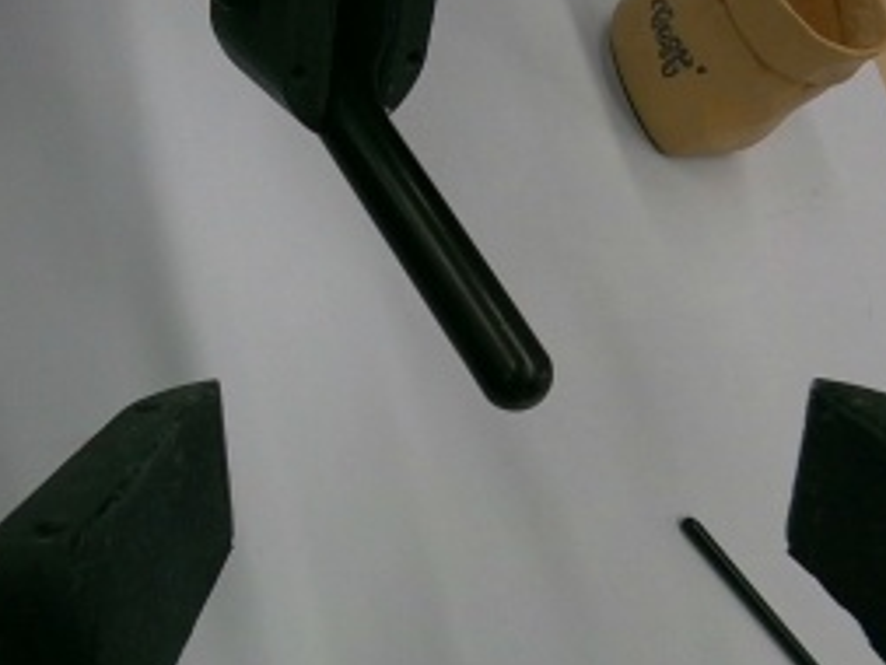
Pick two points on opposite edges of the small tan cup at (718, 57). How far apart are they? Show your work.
True size ≈ 9.6 cm
Edges: (614, 57), (873, 57)
Size in the image = 873 − 614 = 259 px
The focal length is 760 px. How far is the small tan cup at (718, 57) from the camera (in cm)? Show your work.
Depth = focal length × true size ÷ size in the image = 760 × 9.6 ÷ 259 = 28.2 cm
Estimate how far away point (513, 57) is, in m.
0.302
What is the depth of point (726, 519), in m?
0.279
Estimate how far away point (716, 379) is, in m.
0.298
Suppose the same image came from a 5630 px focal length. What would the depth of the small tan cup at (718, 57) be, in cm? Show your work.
Depth = focal length × true size ÷ size in the image = 5630 × 9.6 ÷ 259 = 208.7 cm
